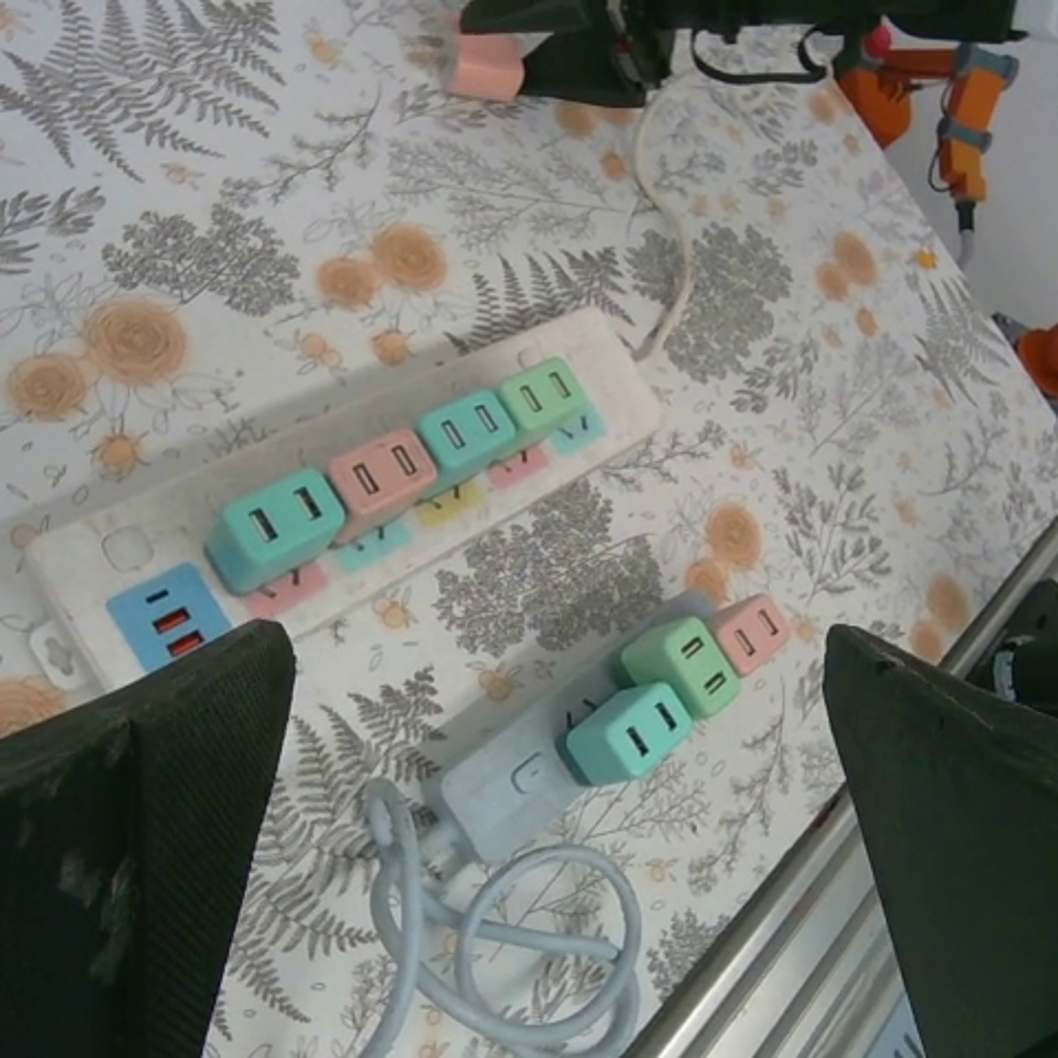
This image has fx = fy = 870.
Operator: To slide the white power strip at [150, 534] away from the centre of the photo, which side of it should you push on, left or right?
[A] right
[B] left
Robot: [A] right
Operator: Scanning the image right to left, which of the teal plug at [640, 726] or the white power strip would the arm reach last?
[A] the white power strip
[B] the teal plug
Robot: [A] the white power strip
